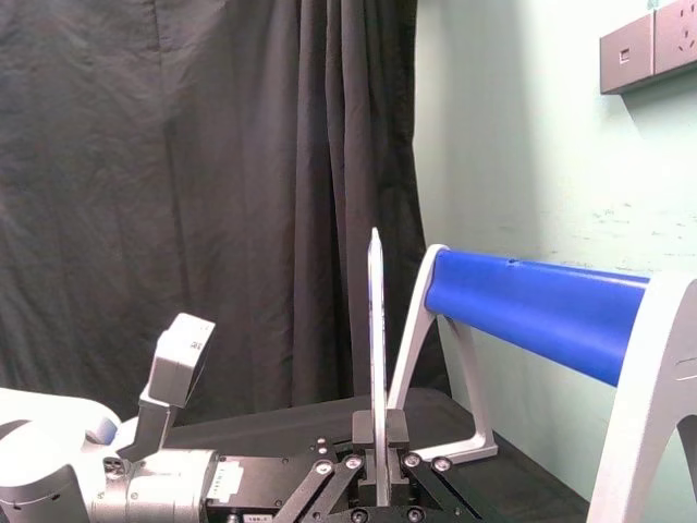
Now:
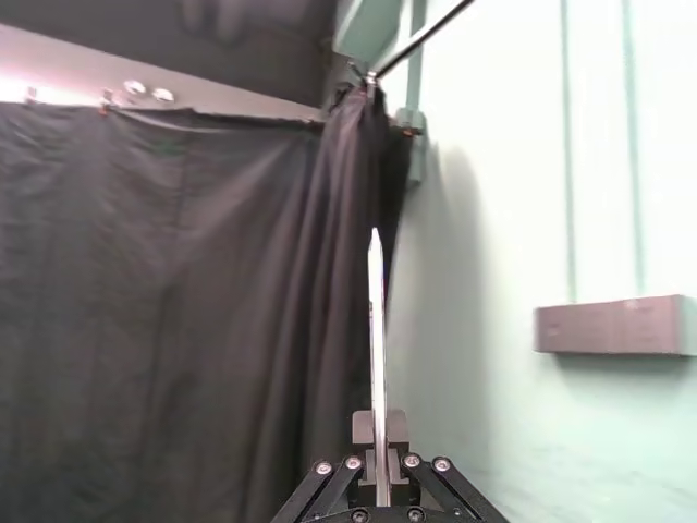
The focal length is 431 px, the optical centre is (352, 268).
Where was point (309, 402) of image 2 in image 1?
[339, 212]
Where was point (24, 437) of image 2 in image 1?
[77, 292]
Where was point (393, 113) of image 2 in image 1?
out of view
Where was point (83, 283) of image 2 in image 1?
[80, 134]
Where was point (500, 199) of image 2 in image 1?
out of view
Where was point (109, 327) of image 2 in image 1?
[121, 176]
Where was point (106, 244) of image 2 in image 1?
[90, 86]
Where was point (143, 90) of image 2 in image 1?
out of view
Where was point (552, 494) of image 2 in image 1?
[617, 257]
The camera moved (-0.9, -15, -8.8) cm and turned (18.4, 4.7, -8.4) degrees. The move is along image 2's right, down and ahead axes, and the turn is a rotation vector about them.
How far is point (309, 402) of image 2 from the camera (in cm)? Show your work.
Same point in image 1: (339, 212)
Lens distortion: small
With the camera's turn undone = (339, 212) rotated by (-18.4, -4.7, 8.4) degrees = (301, 347)
Parallax in y = 347 - 402 = -55 px
Pixels from centre = 347 - 268 = 79 px
Depth = (focal length * move down - pixels from centre * move ahead) / parallax = (431 * (-15) - 79 * (-8.8)) / (-55) = (-6465 - (-695.2)) / (-55) = -5769.8 / (-55) = 104.9 cm
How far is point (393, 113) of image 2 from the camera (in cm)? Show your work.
Same point in image 1: out of view, so can't triangulate
Depth by eye ~ 145.7 cm
